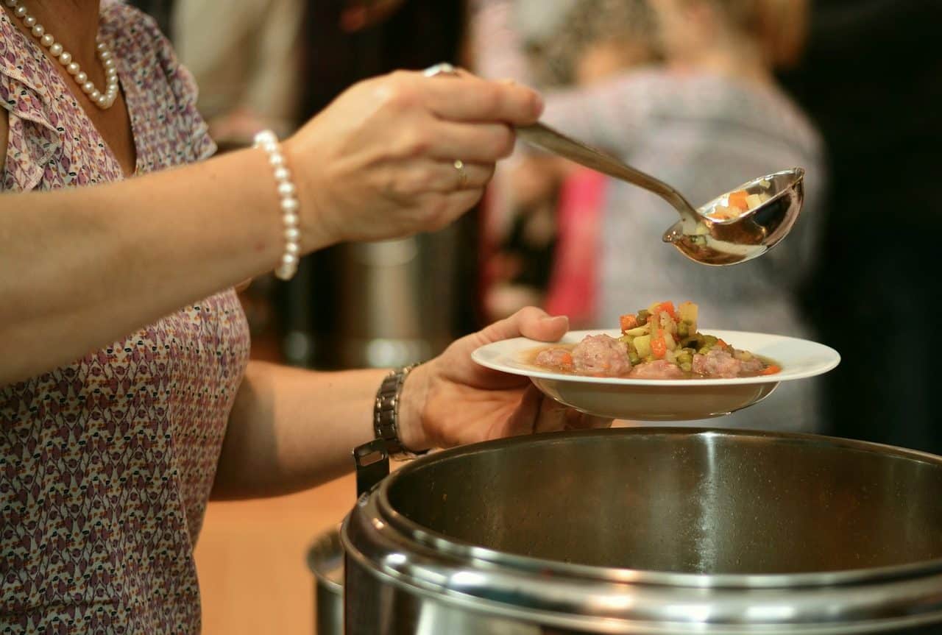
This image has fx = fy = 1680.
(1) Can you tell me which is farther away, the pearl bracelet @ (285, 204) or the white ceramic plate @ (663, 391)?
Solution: The white ceramic plate
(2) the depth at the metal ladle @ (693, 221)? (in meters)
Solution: ~1.094 meters
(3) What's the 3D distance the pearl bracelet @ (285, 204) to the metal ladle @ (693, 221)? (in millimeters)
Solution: ~321 millimeters
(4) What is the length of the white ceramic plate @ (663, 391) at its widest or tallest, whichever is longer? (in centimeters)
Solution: ~22.4 centimeters
